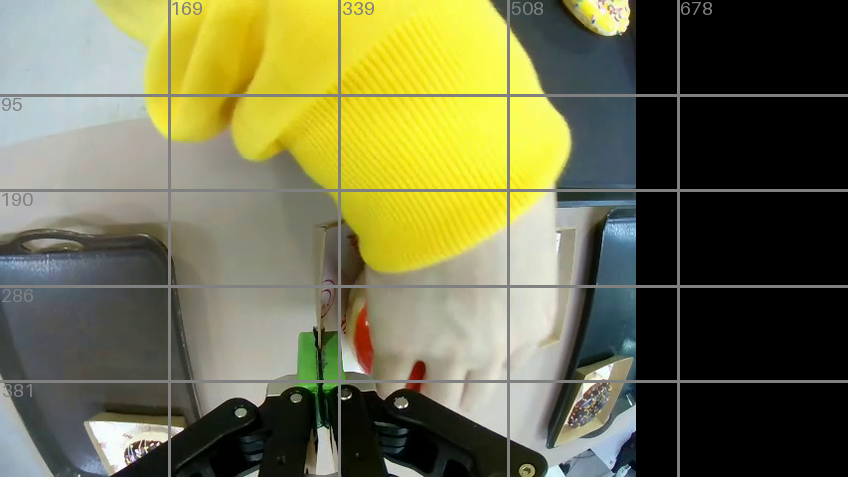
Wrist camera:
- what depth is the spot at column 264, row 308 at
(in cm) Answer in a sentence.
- The spot at column 264, row 308 appears at a camera distance of 34.5 centimetres.
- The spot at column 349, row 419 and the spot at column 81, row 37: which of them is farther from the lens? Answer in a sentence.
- In this photo, of the spot at column 349, row 419 and the spot at column 81, row 37, the more distant one is the spot at column 81, row 37.
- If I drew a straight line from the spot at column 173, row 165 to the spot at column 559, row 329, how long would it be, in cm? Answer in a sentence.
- The estimated distance from the spot at column 559, row 329 to the spot at column 173, row 165 is 49.2 centimetres.
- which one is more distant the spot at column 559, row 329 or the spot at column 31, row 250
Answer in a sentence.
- Comparing the spot at column 31, row 250 and the spot at column 559, row 329, the more distant object is the spot at column 559, row 329.
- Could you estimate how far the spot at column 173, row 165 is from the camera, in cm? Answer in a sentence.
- From the viewpoint of this photo, the spot at column 173, row 165 is 30.8 centimetres away.
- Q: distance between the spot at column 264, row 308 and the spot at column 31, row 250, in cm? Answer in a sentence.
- The distance of the spot at column 264, row 308 from the spot at column 31, row 250 is about 26.9 centimetres.
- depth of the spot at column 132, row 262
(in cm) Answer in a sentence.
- The z-distance from the camera to the spot at column 132, row 262 is 32.0 centimetres.
